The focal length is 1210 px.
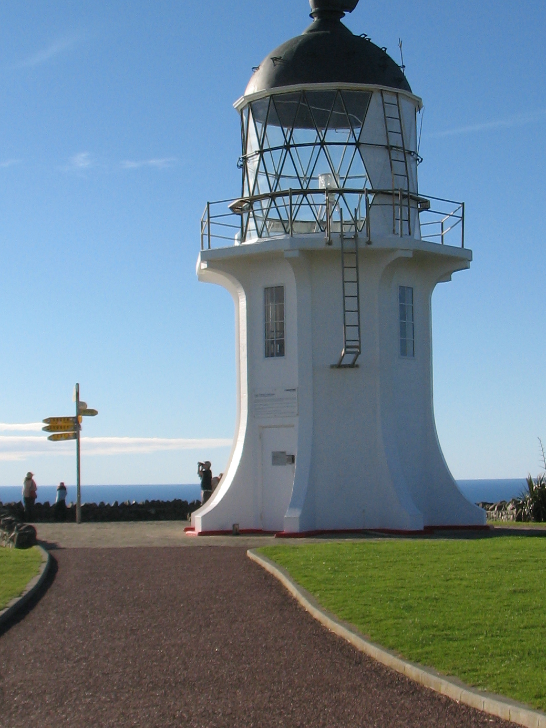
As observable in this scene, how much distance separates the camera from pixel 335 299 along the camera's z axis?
24.8 m

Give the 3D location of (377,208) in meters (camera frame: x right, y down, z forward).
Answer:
(2.19, -3.25, 25.20)

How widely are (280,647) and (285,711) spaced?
101 inches

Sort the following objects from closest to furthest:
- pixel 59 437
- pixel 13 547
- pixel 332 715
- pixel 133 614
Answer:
pixel 332 715
pixel 133 614
pixel 13 547
pixel 59 437

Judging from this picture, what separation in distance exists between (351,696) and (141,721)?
1.60 metres

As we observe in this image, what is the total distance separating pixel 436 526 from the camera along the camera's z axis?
2525 cm

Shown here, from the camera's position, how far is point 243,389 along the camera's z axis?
25.5 metres

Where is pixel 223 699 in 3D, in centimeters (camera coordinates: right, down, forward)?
(-37, 252, 917)

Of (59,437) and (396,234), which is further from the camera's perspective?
(59,437)

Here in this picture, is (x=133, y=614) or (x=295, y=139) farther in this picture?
(x=295, y=139)

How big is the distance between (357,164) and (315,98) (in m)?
1.68

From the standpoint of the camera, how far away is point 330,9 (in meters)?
26.9

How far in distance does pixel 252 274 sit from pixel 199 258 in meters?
1.16

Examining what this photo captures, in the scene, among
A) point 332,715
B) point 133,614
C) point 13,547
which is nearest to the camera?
point 332,715

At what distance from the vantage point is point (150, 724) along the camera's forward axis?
8461mm

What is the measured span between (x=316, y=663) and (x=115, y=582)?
268 inches

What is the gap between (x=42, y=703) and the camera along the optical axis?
30.6 ft

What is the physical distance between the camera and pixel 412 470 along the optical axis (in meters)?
25.4

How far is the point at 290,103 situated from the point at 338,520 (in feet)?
28.7

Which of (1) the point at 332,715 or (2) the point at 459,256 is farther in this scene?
(2) the point at 459,256

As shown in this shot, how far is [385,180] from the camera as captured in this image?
25259 millimetres

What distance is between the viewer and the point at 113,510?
110ft

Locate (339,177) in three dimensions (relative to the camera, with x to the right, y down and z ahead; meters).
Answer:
(1.39, -3.90, 25.21)
